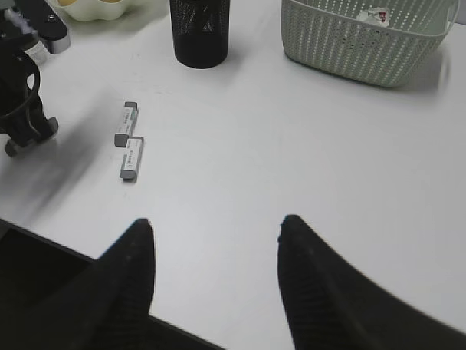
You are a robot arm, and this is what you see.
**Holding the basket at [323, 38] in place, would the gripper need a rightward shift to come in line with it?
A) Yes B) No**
A

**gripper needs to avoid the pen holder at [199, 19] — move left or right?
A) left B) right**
B

